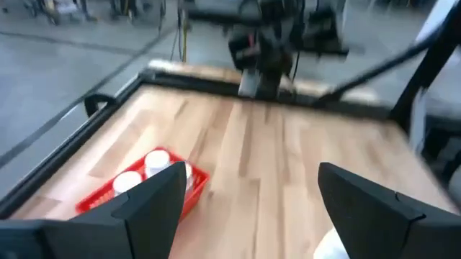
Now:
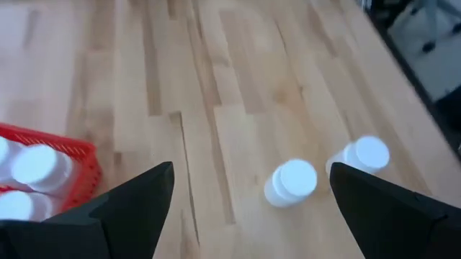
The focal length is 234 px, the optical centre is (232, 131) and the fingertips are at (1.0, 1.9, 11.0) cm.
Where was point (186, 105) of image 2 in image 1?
[264, 176]
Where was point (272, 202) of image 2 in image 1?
out of view
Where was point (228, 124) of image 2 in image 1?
[292, 199]
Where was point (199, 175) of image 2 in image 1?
[263, 227]
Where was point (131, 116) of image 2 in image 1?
[226, 172]
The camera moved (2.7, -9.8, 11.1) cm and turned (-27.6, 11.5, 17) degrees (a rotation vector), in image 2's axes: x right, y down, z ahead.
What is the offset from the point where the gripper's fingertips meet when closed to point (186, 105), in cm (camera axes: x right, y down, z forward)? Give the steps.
In image 1: (264, 176)
Lens distortion: small
Without the rotation = (264, 176) rotated by (27.6, -11.5, -17) degrees = (212, 58)
Parallax in y = 58 − 105 = -47 px
Pixels from centre = 58 − 131 = -73 px
Depth = (focal length × move down − pixels from centre × move ahead) / parallax = (234 × (-9.8) − (-73) × 11.1) / (-47) = (-2293.2 − (-810.3)) / (-47) = -1482.9 / (-47) = 31.6 cm
Right of the camera = (x − centre x) × depth / focal length = (186 − 232) × 31.6 / 234 = -6.2 cm
Down from the camera = (y − centre y) × depth / focal length = (105 − 131) × 31.6 / 234 = -3.5 cm
From the fingertips = (right, down, depth) − fingertips = (-6.2, -3.5, 31.6) − (1.0, 1.9, 11.0) = (-7.2, -5.4, 20.6) cm
Between the fingers? no
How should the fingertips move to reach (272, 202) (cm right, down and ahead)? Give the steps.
In image 1: out of view, so can't triangulate
Depth by eye ≈ 26.6 cm
Right of the camera = (x − centre x) × depth / focal length = (272 − 232) × 26.6 / 234 = 4.5 cm
Down from the camera = (y − centre y) × depth / focal length = (202 − 131) × 26.6 / 234 = 8.1 cm
From the fingertips = (right, down, depth) − fingertips = (4.5, 8.1, 26.6) − (1.0, 1.9, 11.0) = (3.5, 6.2, 15.6) cm
Between the fingers? no
